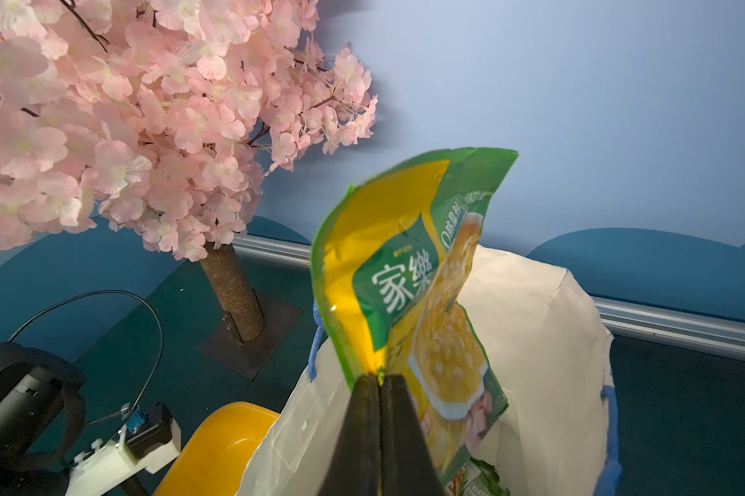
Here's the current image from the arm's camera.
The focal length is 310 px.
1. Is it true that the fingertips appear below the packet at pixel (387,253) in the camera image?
Yes.
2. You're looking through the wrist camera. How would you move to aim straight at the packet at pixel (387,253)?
Right: 0.5 centimeters and up: 4.1 centimeters.
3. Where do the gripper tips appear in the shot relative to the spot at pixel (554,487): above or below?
Above.
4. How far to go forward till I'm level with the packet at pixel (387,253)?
1.6 centimeters.
